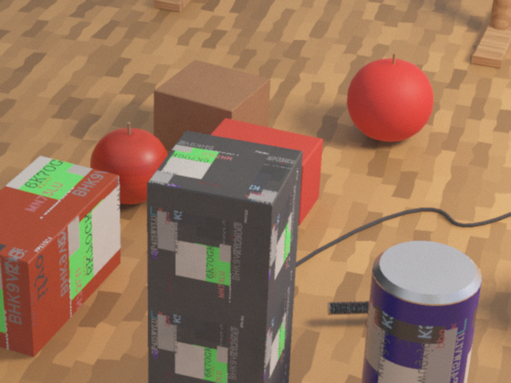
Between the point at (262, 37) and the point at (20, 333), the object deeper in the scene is the point at (262, 37).
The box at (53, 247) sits 912 millimeters from the camera.
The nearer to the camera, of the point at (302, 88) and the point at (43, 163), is the point at (43, 163).
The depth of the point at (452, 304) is 793 millimeters.
